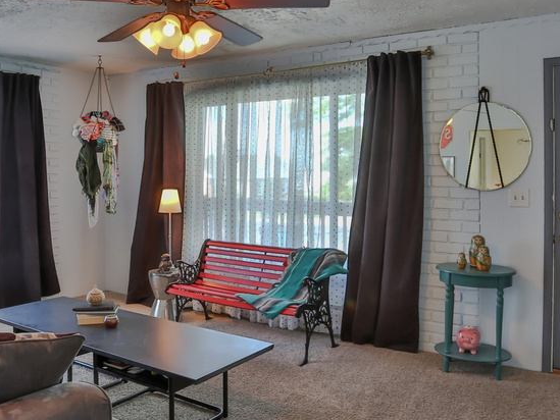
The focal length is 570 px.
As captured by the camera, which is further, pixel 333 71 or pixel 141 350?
pixel 333 71

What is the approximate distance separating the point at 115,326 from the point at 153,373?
44 cm

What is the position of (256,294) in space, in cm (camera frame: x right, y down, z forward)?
(-19, 66, 457)

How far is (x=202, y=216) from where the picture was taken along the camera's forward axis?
549cm

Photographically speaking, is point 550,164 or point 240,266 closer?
point 550,164

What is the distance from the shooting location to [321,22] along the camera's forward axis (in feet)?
13.2

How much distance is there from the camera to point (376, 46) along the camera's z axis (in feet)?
14.7

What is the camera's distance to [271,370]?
12.6ft

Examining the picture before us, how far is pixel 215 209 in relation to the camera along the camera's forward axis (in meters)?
5.36

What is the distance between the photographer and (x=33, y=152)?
5.16 meters

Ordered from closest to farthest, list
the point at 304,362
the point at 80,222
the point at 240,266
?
1. the point at 304,362
2. the point at 240,266
3. the point at 80,222

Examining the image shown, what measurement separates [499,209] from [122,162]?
3.87 metres

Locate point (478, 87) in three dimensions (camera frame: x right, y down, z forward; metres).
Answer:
(1.42, -0.88, 4.07)

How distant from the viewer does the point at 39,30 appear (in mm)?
4177

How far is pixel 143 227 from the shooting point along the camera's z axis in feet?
18.4

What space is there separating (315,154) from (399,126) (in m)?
0.80

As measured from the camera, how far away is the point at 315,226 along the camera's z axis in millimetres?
4795

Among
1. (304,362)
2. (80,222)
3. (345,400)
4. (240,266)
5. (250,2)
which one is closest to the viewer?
(250,2)

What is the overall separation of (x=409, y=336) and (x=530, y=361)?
80 cm

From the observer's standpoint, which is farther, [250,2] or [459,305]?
[459,305]

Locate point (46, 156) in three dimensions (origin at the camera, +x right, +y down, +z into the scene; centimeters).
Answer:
(-228, -52, 545)

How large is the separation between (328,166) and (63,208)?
280 cm

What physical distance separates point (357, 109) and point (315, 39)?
0.66m
